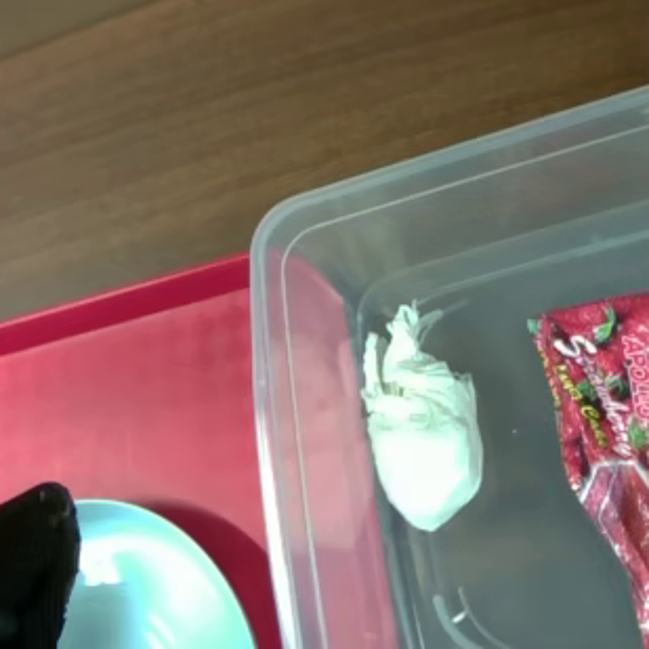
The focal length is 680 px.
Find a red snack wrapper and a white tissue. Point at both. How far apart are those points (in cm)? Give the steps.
Red snack wrapper: pixel (603, 341), depth ≈ 28.2 cm
White tissue: pixel (416, 395), depth ≈ 27.5 cm
Gap across the image ≈ 8.0 cm
Depth gap = 28.2 - 27.5 = 0.7 cm
Total distance = sqrt(gap across the image^2 + depth gap^2) = sqrt(8.0^2 + 0.7^2) = 8.0 cm
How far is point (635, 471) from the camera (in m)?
0.26
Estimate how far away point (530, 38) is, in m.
0.37
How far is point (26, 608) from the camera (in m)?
0.08
